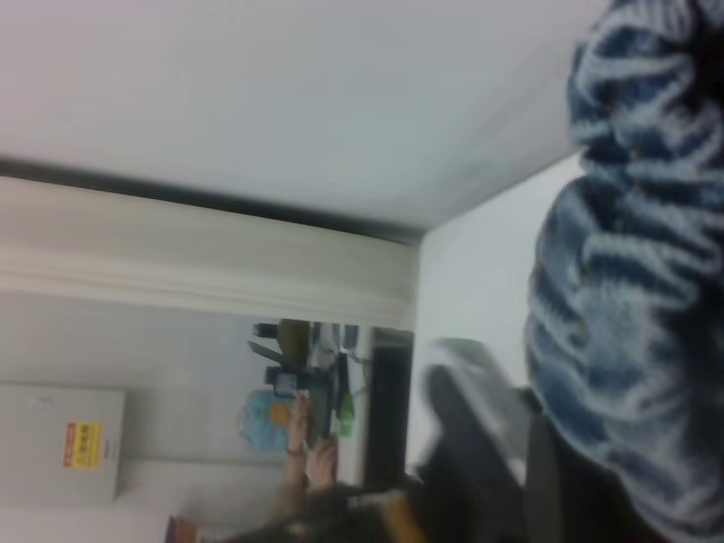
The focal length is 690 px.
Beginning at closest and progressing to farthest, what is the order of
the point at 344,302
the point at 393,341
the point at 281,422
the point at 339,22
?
the point at 339,22 → the point at 344,302 → the point at 393,341 → the point at 281,422

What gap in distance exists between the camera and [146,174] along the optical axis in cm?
97.7

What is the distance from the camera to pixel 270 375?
2609mm

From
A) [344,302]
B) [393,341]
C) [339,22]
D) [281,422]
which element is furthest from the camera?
[281,422]

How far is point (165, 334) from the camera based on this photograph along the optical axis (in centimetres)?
302.5

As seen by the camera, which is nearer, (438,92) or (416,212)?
(438,92)

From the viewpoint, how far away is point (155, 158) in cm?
90.4

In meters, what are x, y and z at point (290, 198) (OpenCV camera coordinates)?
(-0.096, -0.115, 1.003)

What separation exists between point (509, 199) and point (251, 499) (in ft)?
8.749

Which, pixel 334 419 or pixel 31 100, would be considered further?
pixel 334 419

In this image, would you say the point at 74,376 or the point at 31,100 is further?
the point at 74,376

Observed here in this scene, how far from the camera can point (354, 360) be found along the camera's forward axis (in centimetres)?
188.4

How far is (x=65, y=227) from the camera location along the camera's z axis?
38.17 inches

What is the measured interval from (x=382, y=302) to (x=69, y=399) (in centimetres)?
229.4

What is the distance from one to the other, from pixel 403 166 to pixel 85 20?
378 mm

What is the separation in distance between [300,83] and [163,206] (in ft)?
1.447

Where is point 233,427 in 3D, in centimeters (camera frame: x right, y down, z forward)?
(-54.5, 66.6, 307.1)

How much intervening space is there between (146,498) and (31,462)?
1.633 feet

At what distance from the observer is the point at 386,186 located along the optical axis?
2.928ft

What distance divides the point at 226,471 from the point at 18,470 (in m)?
0.853

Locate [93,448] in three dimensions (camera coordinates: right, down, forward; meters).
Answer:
(-1.120, 0.730, 2.958)

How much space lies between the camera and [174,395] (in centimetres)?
303.2

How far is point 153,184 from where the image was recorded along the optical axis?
101.9cm
